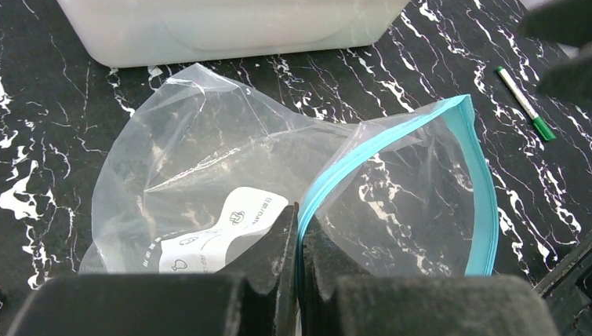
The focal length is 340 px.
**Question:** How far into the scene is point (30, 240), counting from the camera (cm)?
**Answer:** 29.8 centimeters.

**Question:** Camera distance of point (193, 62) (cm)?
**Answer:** 40.7 centimeters.

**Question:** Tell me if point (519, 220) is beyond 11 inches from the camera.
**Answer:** Yes.

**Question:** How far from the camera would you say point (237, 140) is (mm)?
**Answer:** 383 millimeters.

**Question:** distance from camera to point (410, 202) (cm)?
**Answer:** 41.1 centimeters.

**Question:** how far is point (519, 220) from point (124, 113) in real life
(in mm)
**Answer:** 502 millimeters.

